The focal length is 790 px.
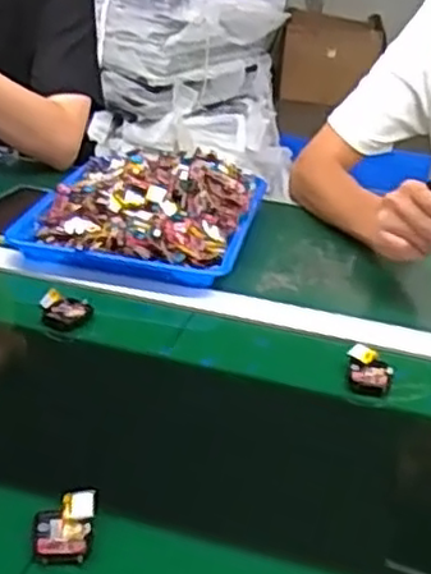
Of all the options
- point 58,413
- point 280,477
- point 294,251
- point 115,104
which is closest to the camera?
point 294,251

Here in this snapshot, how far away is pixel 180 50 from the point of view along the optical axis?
155.3 cm

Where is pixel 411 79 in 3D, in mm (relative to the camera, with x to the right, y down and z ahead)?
(244, -257, 1011)

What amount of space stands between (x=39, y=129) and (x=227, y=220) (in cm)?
31.3

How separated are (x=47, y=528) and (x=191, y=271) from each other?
359mm

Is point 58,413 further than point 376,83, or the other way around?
point 58,413

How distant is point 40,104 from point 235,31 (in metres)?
0.662

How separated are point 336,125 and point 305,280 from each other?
11.22 inches

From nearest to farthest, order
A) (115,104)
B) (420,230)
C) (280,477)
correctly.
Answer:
1. (420,230)
2. (280,477)
3. (115,104)

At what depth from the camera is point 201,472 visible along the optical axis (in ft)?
3.856

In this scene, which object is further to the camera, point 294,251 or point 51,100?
point 51,100

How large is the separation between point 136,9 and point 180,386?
789 mm

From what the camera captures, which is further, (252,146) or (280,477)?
(252,146)

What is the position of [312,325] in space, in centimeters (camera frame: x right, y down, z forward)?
(9.9, 3.9, 80.5)

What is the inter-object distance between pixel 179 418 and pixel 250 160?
0.714 metres

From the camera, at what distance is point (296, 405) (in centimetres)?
114.0

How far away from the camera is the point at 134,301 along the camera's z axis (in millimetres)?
832

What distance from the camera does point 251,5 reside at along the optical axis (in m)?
1.569

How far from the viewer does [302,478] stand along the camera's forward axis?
1132mm

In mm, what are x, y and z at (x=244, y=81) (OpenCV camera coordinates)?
(62, -433, 1711)

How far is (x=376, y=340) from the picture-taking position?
30.63 inches

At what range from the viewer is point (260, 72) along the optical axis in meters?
1.809

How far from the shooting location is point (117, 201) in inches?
35.82
